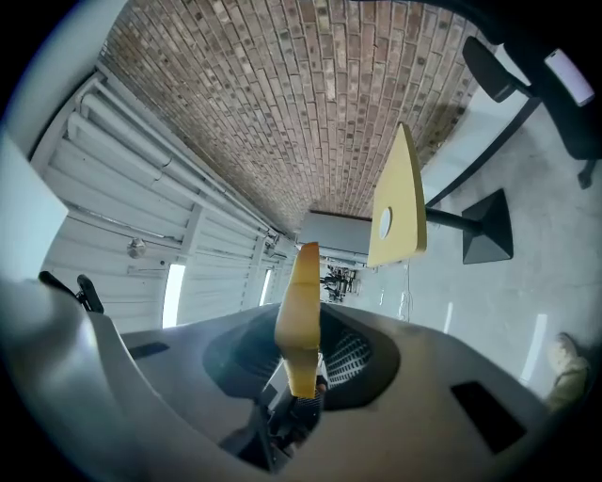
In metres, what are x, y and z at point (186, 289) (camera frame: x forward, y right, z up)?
(1.799, -1.814, -0.799)

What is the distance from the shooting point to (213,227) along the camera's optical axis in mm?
2234

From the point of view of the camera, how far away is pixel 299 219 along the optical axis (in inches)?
116.54

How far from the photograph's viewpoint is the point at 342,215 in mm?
2235

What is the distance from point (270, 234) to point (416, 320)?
11.309 feet

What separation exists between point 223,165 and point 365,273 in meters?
3.917

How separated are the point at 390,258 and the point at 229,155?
1655 millimetres

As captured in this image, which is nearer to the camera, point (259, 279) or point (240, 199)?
point (240, 199)

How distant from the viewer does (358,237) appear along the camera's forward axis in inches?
80.05

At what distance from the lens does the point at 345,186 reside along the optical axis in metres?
1.454

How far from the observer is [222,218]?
2.419 meters

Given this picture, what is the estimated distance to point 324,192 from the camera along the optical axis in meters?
1.677

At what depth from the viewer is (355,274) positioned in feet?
16.098

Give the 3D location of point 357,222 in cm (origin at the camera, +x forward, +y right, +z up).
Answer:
(209.7, 85.1, 24.4)

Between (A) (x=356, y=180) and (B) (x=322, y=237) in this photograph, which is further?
(B) (x=322, y=237)

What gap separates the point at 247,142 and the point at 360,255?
193.3 centimetres

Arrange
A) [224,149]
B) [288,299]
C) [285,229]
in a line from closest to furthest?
[288,299]
[224,149]
[285,229]

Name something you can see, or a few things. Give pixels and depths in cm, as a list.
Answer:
- plate (384, 221): 68.0 cm
- bread (302, 296): 9.8 cm
